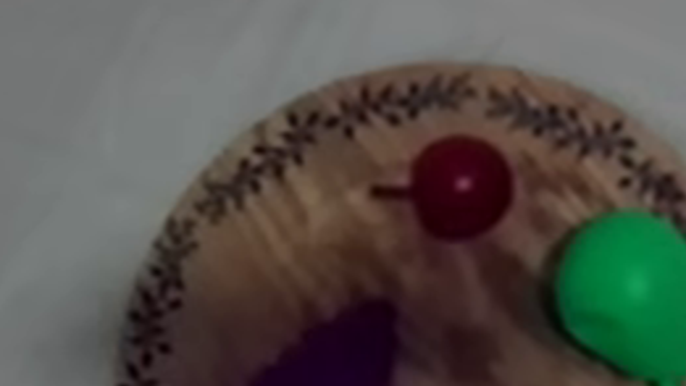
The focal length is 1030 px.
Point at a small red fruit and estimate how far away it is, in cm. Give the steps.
Position in the image: (458, 177)
Endpoints: (413, 207), (507, 165)
Apparent span = √((507 − 413)² + (207 − 165)²) = 103 px
Actual span ≈ 4.6 cm
Distance from the camera = focal length × actual span ÷ apparent span = 1030 × 4.6 ÷ 103 = 46.0 cm
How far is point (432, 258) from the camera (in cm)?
47.4
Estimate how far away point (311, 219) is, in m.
0.486
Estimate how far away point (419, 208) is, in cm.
46.6
